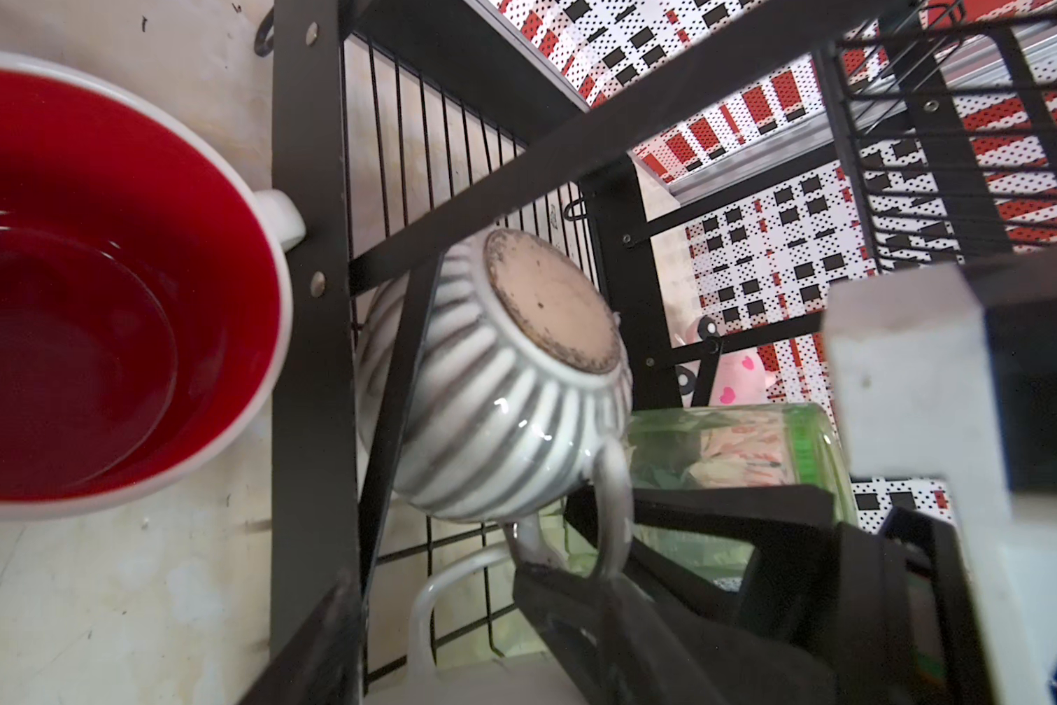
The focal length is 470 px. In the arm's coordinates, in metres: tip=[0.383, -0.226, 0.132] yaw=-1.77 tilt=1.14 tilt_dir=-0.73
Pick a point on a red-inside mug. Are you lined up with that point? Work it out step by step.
Red-inside mug: at (3, 288)
Where the gripper would land, going straight down: (233, 590)
Error right in the picture ~ -0.084 m
Error up in the picture ~ 0.075 m
Picture right, in the arm's axes = (cos(yaw), sin(yaw)) = (cos(-1.77), sin(-1.77)) = (-0.198, -0.980)
Picture up, in the arm's axes = (-sin(yaw), cos(yaw)) = (0.980, -0.198)
Move = error right * picture right + error up * picture up = -0.084 * (-0.198, -0.980) + 0.075 * (0.980, -0.198) = (0.090, 0.067) m
Goal = tip + move = (0.383, -0.226) + (0.090, 0.067) = (0.473, -0.159) m
Length of the move = sqrt(0.090**2 + 0.067**2) = 0.112 m
Lined up (within 0.02 m)? 0.112 >= 0.02, so no
